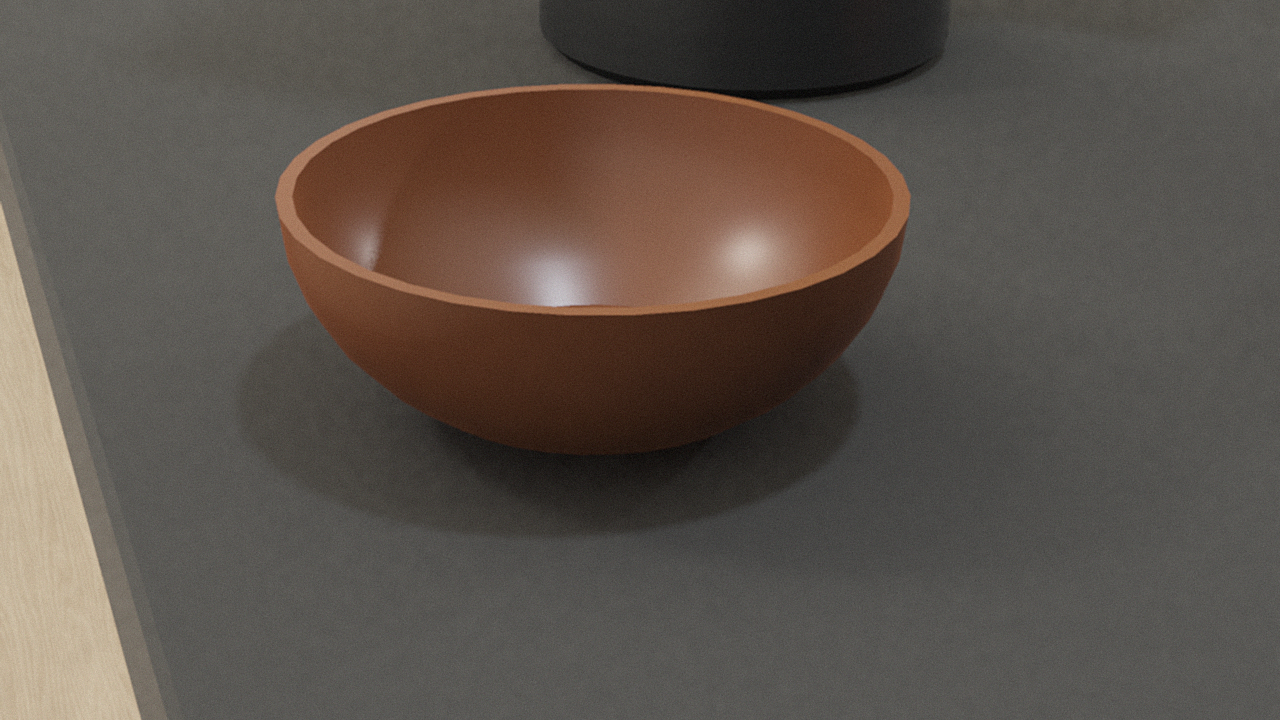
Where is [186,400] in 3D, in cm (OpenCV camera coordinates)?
(-8.5, 0.8, 45.0)

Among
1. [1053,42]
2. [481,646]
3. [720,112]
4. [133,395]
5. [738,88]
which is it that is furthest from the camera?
[1053,42]

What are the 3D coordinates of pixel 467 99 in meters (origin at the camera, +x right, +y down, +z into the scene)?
(-0.034, -0.052, 0.480)

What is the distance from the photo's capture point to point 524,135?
1.599 feet

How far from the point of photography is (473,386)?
39.9 centimetres

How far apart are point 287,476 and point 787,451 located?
0.090 m

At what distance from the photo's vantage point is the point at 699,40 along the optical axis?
1.969 ft

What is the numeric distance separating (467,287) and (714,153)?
0.187 ft

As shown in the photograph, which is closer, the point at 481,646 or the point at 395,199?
the point at 481,646

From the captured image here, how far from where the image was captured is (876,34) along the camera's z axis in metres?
0.608

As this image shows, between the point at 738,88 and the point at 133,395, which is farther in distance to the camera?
the point at 738,88

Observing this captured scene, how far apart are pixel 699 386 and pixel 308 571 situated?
2.80 inches

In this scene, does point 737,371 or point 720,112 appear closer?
point 737,371

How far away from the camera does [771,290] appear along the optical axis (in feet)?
1.298

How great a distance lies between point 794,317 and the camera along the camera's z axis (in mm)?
399

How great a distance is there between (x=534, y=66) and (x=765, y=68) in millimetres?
66

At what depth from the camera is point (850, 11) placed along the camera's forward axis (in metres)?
0.601

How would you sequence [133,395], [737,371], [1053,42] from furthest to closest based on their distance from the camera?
[1053,42] → [133,395] → [737,371]

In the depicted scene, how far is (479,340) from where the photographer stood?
1.285 ft

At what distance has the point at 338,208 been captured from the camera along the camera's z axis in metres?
0.458

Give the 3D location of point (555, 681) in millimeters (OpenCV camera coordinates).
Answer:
(-13, 49, 365)

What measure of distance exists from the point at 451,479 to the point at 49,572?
1.421 metres

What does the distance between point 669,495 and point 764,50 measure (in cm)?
20.9
